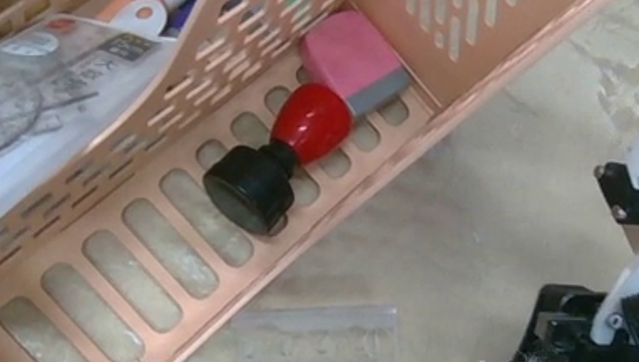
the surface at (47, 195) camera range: 0.284 m
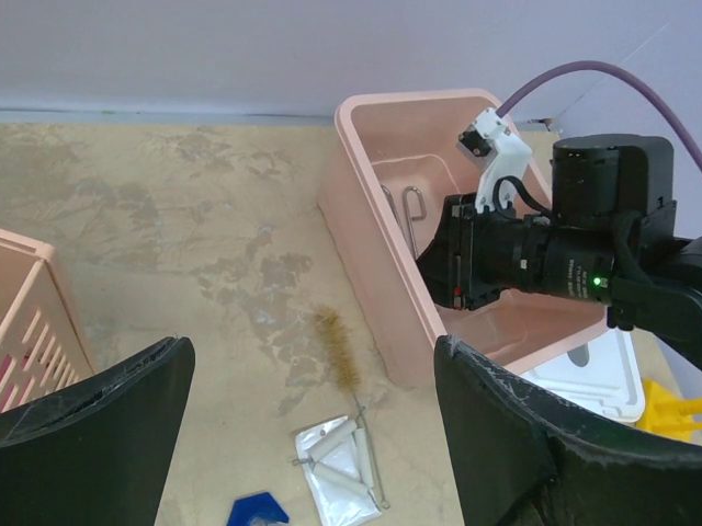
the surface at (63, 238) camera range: 0.433 m
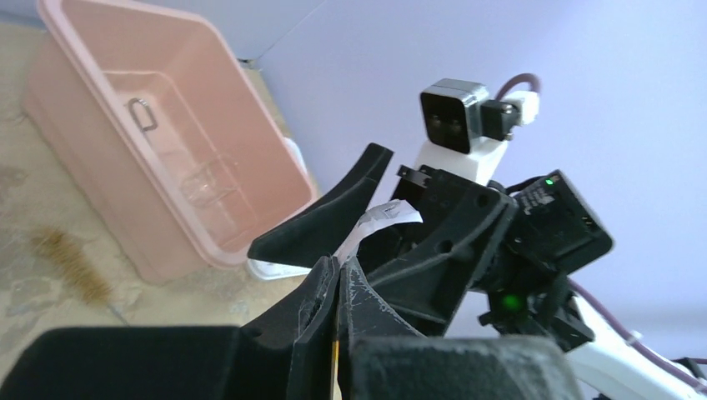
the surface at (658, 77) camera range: 0.550 m
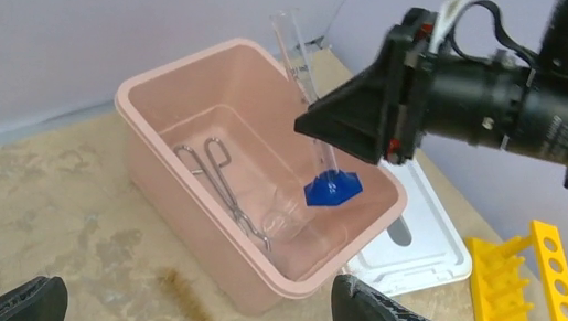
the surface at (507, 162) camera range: 0.767 m
